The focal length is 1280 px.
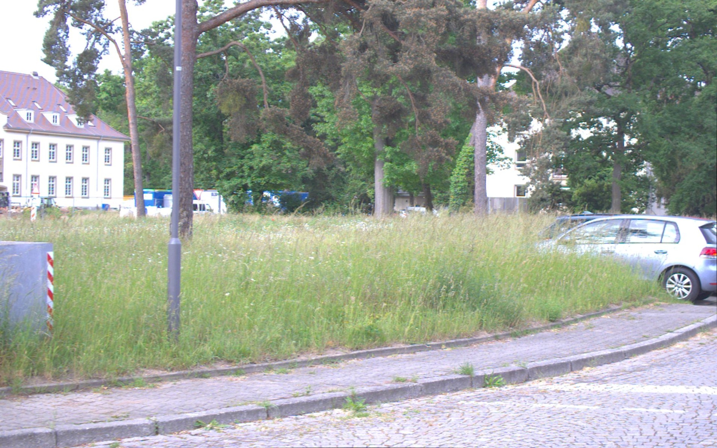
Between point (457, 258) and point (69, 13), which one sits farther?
point (69, 13)

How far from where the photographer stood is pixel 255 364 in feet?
36.9

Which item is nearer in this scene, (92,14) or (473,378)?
(473,378)

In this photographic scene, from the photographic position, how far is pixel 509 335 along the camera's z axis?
14.3 m

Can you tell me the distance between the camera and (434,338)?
13.4m

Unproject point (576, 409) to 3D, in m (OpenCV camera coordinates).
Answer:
(1.75, 1.50, 10.18)

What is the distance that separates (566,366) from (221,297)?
373 cm

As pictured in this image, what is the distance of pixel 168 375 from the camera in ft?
35.0

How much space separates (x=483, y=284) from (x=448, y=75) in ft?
28.5

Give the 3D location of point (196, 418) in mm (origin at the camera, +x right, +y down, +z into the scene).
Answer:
(-1149, 1422, 9189)

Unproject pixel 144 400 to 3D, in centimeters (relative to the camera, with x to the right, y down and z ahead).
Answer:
(-164, 140, 992)

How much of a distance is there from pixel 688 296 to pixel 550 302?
5.89m

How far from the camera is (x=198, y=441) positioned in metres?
8.92

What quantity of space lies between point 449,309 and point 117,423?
5.71 metres

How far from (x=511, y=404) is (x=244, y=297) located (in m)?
3.53

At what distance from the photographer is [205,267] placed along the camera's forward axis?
45.5ft

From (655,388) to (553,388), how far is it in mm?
917

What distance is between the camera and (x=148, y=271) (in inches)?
549

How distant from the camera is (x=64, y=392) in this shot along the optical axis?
9.90 meters

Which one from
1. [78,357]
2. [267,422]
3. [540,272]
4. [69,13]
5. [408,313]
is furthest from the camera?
[69,13]

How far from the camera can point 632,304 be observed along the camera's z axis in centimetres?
1849

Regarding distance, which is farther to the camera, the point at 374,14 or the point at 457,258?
the point at 374,14

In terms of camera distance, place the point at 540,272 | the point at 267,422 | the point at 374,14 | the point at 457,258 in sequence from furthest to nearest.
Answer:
1. the point at 374,14
2. the point at 540,272
3. the point at 457,258
4. the point at 267,422
